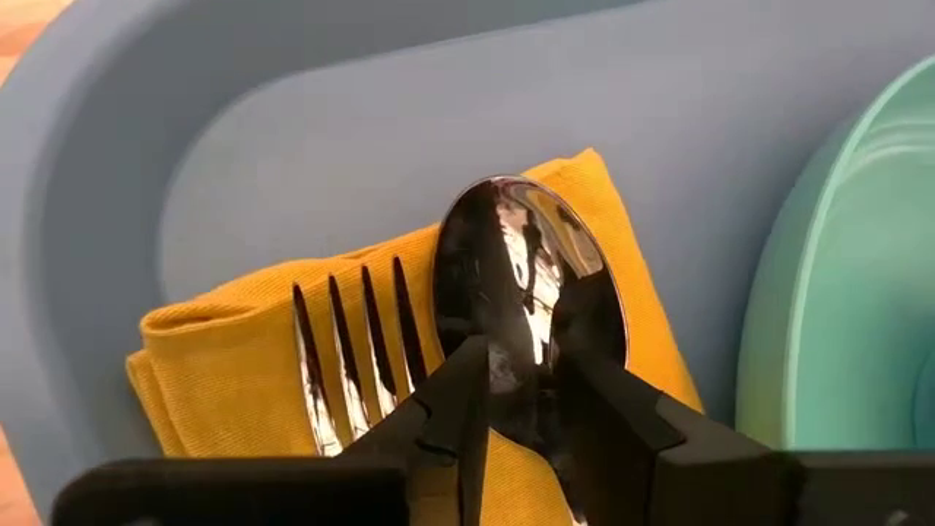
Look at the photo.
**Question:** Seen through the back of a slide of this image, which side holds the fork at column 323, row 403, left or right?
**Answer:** right

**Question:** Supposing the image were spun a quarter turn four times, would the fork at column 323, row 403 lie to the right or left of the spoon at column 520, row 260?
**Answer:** left

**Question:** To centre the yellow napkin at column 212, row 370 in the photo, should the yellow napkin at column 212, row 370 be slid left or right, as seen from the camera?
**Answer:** right

